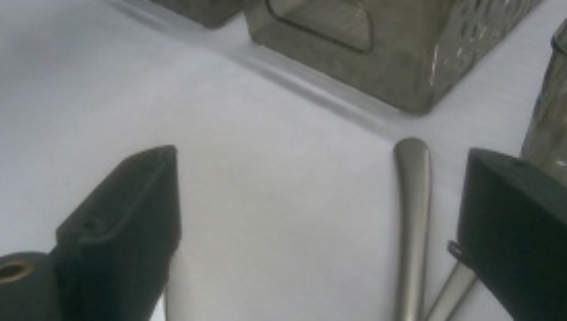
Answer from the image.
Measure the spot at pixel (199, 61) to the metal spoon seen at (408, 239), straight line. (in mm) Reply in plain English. The spot at pixel (199, 61) and the metal spoon seen at (408, 239) are 202 mm apart.
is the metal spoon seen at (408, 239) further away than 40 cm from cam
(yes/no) no
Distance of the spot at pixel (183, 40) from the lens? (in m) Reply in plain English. In this image, the depth of the spot at pixel (183, 40) is roughly 0.35 m.
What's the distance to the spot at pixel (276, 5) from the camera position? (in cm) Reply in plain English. The spot at pixel (276, 5) appears at a camera distance of 29 cm.
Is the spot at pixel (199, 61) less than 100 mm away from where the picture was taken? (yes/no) no
